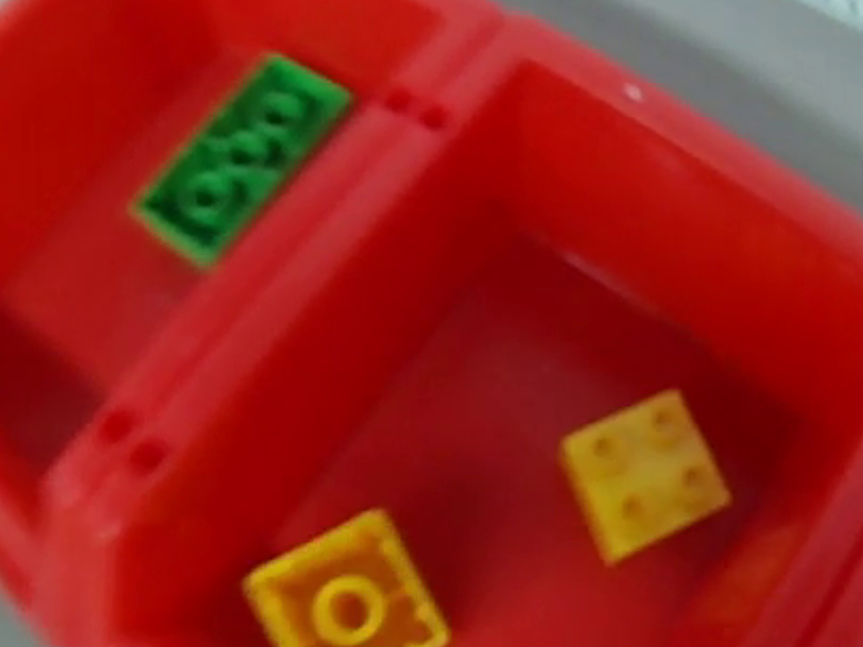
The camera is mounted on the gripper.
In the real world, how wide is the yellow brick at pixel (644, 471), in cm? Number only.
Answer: 3.3
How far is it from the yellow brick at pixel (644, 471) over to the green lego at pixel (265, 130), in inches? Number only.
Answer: 5.5
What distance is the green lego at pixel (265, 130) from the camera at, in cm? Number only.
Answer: 24.8
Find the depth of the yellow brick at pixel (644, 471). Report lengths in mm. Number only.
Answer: 209
